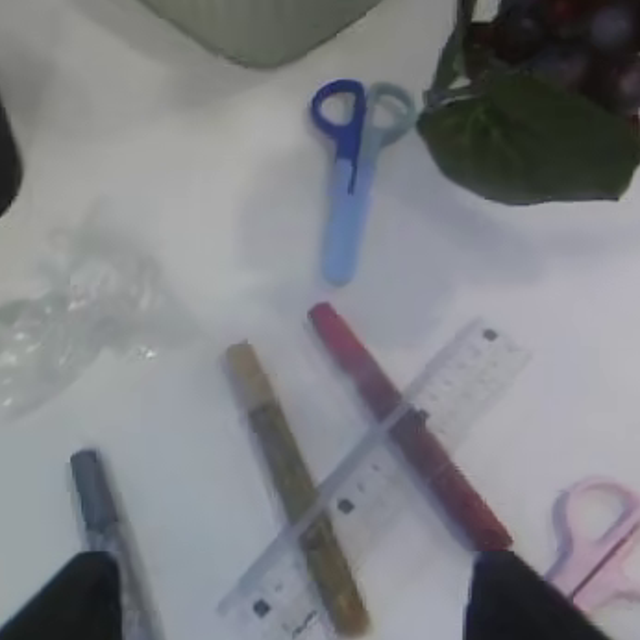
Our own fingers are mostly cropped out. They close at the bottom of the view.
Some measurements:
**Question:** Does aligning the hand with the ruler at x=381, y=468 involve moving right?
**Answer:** Yes

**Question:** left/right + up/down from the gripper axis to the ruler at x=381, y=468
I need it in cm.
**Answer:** 3.8 centimeters to the right, 9.4 centimeters down

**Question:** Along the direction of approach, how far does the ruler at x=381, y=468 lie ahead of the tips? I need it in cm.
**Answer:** 22.7 centimeters

